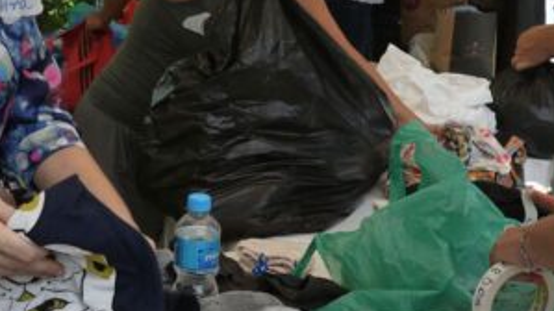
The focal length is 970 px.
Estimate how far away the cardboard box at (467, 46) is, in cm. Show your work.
Endpoints: (464, 4), (464, 74)
Actual span ~ 26.2 cm
Span in pixels = 74 - 4 = 70 px
Depth = focal length * actual span / span in pixels = 970 * 26.2 / 70 = 363.1 cm
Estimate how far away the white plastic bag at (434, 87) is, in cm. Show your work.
Endpoints: (380, 74), (494, 115)
Actual span ~ 35.8 cm
Span in pixels = sqrt((494 - 380)**2 + (115 - 74)**2) = 121 px
Depth = focal length * actual span / span in pixels = 970 * 35.8 / 121 = 287.0 cm
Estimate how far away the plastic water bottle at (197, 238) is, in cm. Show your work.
Endpoints: (198, 191), (198, 297)
Actual span ~ 16.8 cm
Span in pixels = 297 - 191 = 106 px
Depth = focal length * actual span / span in pixels = 970 * 16.8 / 106 = 153.7 cm
